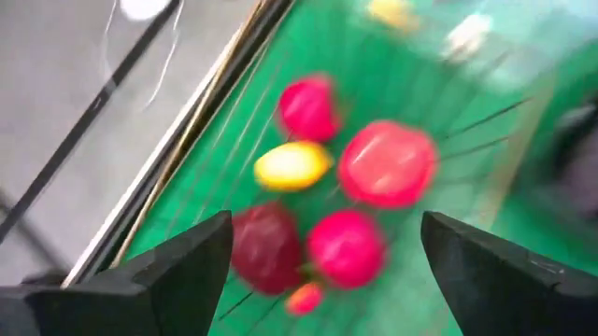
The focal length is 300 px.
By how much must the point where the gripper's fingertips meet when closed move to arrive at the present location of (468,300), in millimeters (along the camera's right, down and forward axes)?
(35, 16, -28)

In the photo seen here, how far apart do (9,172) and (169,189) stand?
5.878 feet

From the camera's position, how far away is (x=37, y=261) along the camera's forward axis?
142.0cm

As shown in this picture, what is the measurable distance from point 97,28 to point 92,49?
123 mm

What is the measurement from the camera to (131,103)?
1445 mm

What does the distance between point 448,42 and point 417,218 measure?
19.1 centimetres

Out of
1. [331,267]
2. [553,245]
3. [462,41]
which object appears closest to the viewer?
[331,267]

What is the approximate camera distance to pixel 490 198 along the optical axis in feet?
0.983

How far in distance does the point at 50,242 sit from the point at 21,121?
691 millimetres

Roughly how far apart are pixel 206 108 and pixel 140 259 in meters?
0.325

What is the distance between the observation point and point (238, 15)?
139.7cm

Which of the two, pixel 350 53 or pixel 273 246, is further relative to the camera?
pixel 350 53

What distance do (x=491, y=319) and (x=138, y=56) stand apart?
175.5cm

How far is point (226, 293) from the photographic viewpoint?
13.26 inches

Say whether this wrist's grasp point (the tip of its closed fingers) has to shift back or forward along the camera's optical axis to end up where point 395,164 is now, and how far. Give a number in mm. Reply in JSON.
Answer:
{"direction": "forward", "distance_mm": 157}

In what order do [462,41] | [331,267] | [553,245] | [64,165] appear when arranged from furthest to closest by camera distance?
[64,165], [462,41], [553,245], [331,267]

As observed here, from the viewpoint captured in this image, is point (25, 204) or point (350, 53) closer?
point (350, 53)

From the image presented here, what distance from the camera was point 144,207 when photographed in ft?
1.206

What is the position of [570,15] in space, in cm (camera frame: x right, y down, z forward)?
(28.0, -16.2, 31.2)

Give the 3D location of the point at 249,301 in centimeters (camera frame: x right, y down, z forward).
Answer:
(-5.6, 14.2, 33.0)

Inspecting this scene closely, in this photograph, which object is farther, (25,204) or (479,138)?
(25,204)

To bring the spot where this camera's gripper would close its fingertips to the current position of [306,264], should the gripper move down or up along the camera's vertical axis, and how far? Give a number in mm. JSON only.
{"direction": "down", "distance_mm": 70}

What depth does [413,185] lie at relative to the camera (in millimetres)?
266

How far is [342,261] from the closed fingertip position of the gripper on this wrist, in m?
0.157

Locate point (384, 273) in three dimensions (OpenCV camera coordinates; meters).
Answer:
(0.084, 0.105, 0.308)

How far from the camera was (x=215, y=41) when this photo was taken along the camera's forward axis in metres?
1.399

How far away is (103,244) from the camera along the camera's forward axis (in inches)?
14.35
